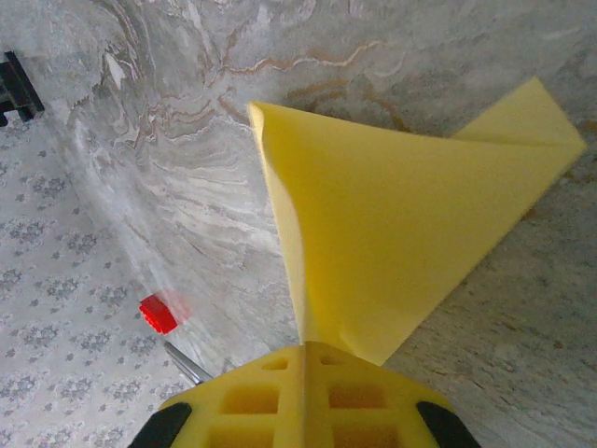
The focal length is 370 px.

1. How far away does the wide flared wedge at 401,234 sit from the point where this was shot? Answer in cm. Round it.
approximately 9 cm
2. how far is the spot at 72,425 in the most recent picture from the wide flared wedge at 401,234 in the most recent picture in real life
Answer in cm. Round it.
approximately 79 cm
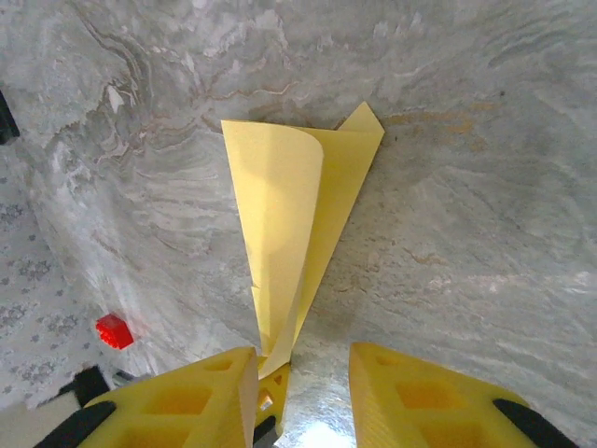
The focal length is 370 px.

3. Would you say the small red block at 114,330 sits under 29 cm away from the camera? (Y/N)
N
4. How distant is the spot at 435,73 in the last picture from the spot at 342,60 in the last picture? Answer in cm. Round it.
approximately 3 cm
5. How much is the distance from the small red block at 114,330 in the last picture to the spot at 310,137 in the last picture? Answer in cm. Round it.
approximately 44 cm
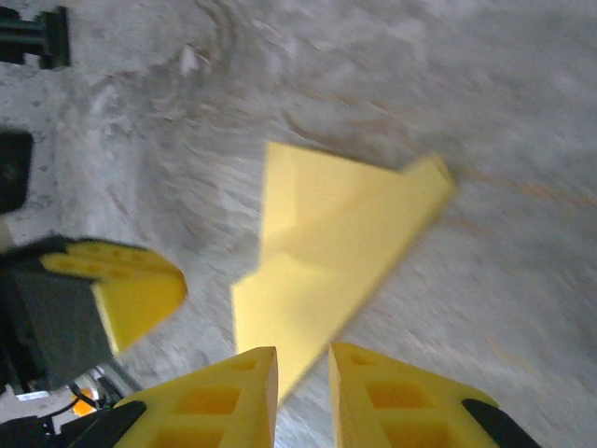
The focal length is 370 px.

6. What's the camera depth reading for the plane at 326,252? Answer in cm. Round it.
approximately 16 cm
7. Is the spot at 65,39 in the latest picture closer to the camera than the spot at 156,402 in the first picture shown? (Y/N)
Y
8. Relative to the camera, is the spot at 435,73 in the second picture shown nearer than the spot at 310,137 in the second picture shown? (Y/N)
Y
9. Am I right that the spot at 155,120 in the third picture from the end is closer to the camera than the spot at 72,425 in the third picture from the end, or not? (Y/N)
Y
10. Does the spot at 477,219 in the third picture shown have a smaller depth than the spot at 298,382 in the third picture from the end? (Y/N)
N
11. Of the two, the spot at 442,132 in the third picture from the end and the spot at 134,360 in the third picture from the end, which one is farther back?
the spot at 134,360 in the third picture from the end
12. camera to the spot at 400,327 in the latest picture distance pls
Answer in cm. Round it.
approximately 14 cm
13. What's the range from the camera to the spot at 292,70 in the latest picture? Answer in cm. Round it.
approximately 17 cm
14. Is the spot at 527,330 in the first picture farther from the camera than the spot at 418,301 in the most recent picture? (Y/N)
N
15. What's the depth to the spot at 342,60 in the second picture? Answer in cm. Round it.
approximately 13 cm
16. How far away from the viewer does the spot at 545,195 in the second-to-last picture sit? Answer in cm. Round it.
approximately 10 cm
